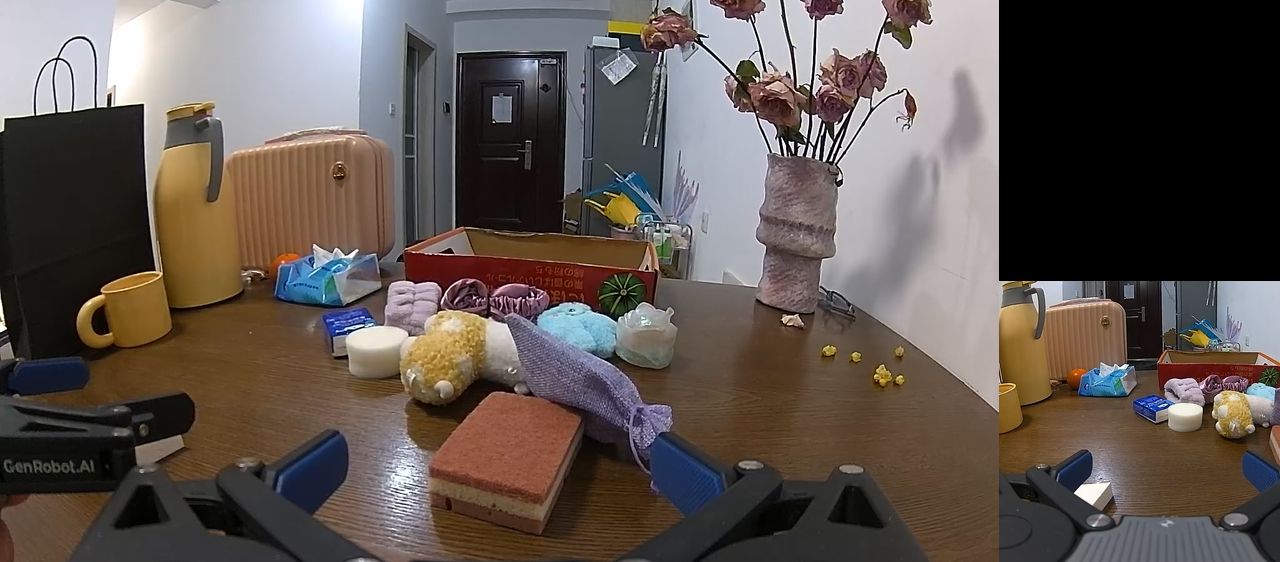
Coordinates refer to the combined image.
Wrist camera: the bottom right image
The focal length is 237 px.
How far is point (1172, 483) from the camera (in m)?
0.266
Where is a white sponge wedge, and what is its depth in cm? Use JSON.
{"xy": [1094, 494], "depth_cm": 21.7}
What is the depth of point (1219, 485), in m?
0.258
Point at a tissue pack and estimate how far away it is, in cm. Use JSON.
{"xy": [1108, 382], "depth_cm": 55.4}
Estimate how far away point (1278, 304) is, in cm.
137.8
